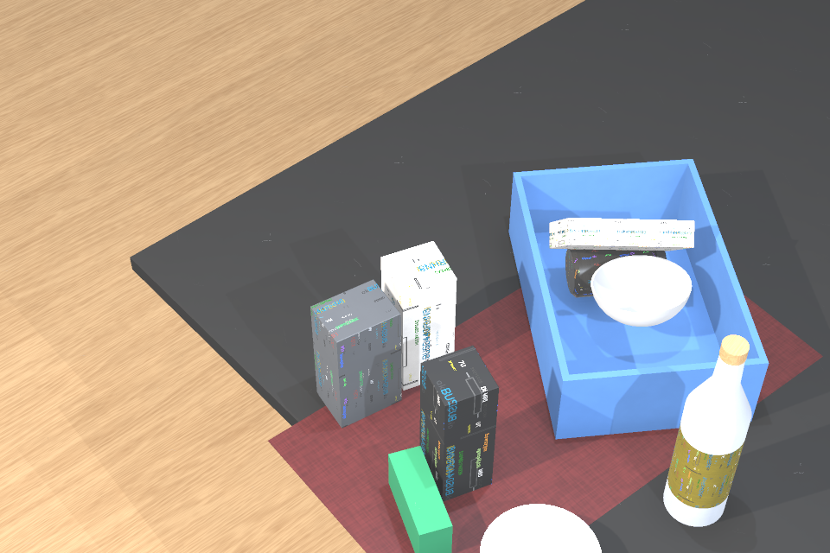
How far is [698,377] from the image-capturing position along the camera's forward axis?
5.654 feet

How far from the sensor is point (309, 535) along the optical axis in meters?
2.456

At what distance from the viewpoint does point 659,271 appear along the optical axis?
1891 millimetres

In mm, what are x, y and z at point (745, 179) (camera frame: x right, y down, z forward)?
(508, -150, 2123)

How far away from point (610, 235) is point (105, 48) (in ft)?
6.441

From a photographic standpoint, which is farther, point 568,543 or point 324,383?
point 324,383

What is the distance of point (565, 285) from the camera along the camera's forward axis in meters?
1.966

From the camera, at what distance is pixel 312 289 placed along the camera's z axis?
196.3 centimetres

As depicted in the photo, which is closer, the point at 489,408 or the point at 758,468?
the point at 489,408

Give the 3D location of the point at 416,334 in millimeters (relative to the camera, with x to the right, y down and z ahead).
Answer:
(2, 75, 1766)

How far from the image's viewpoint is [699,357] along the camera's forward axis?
1877 mm

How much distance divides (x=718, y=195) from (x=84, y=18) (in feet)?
6.479

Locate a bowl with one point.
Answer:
(641, 289)

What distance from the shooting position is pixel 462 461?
1.674 metres

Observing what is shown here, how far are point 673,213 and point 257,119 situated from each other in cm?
142.8

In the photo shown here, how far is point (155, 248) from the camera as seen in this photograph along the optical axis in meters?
2.019

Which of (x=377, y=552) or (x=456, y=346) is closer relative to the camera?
(x=377, y=552)

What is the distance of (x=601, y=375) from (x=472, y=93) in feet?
2.333
